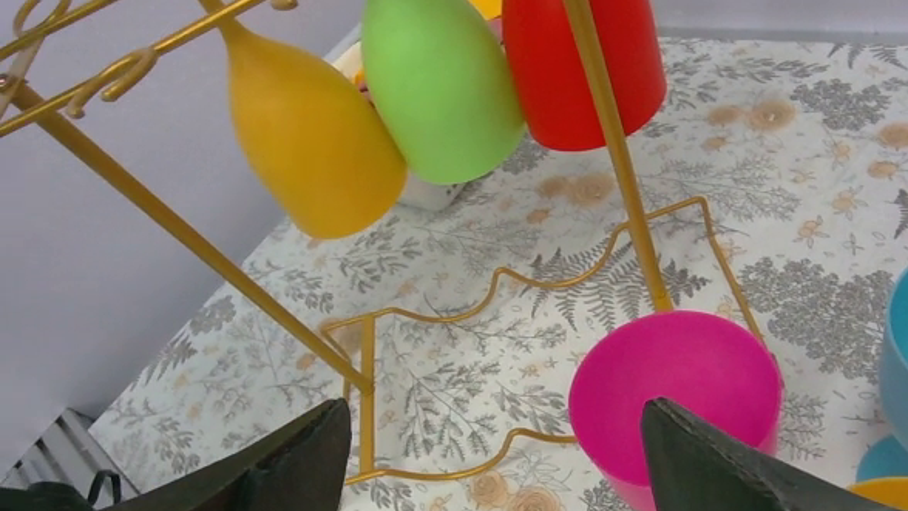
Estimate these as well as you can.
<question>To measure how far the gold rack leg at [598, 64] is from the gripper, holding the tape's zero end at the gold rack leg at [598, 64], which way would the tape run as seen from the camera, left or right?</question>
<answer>left</answer>
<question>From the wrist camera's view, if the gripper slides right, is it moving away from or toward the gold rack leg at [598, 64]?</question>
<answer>toward</answer>
